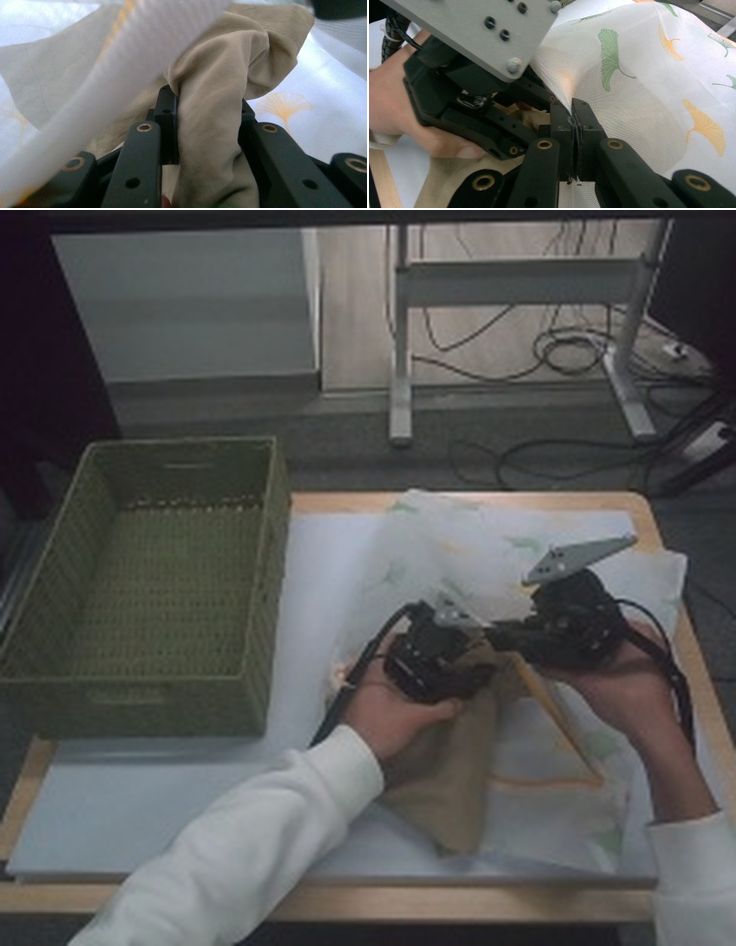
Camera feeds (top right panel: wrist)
> How far back from the lens is the point at (582,112)? Reply in plain English.
From the viewpoint of this photo, the point at (582,112) is 9.4 cm away.
> What's the camera depth reading for the point at (718,50)? Reply in plain English.
The image puts the point at (718,50) at a depth of 28.2 cm.
> How much farther off is the point at (645,121) than the point at (481,126)? Reply in plain English.
The depth gap between the point at (481,126) and the farther point at (645,121) is 8.4 cm.
